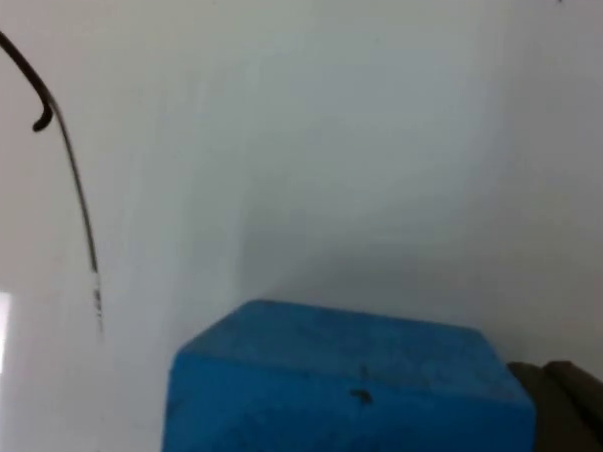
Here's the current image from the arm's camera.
Range to point [27, 401] (cm)? Format: JSON

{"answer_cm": 14.3}

Point [36, 322] — depth (cm)? Format: JSON

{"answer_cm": 14.2}

What's the spatial distance between point [525, 172] and point [36, 322] (cm)? Format: JSON

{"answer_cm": 11.4}

